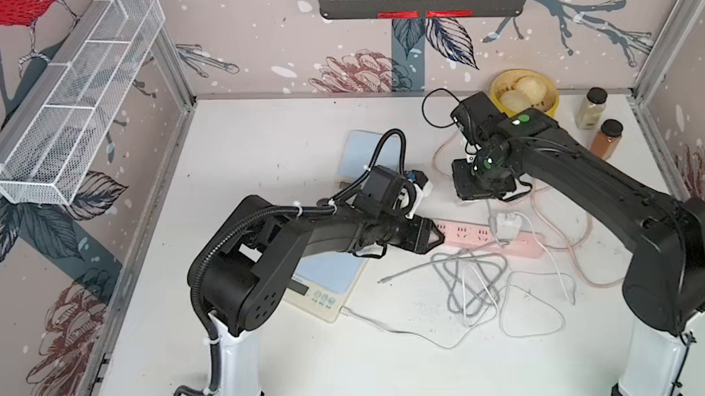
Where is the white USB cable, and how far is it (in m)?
(502, 311), 0.871 m
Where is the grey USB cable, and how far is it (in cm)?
(479, 273), 92.0 cm
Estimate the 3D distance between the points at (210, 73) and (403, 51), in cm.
50.2
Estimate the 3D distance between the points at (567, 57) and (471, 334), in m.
0.74
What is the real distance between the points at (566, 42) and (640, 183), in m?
0.72
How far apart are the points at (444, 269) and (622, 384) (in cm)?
35.4
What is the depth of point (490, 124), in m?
0.71
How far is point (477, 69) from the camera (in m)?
1.24
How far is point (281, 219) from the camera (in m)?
0.57
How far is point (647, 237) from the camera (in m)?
0.48
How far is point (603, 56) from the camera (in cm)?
122.7
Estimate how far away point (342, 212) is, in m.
0.76
